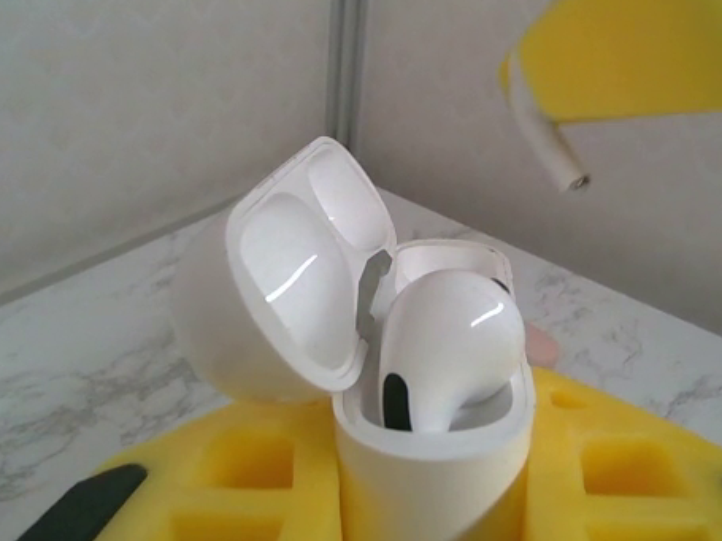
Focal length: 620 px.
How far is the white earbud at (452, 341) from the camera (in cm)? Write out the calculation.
Actual span ≈ 1.5 cm
Endpoints: (452, 270), (452, 421)
Span in the image = 421 - 270 = 151 px
Distance = focal length × actual span / span in the image = 620 × 1.5 / 151 = 6.2 cm
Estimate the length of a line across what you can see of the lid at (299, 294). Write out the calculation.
Actual span ≈ 2.2 cm
Endpoints: (230, 210), (361, 369)
Span in the image = √((361 - 230)² + (369 - 210)²) = 206 px
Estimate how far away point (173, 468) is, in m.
0.061
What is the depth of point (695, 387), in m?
0.552
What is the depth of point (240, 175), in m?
0.775
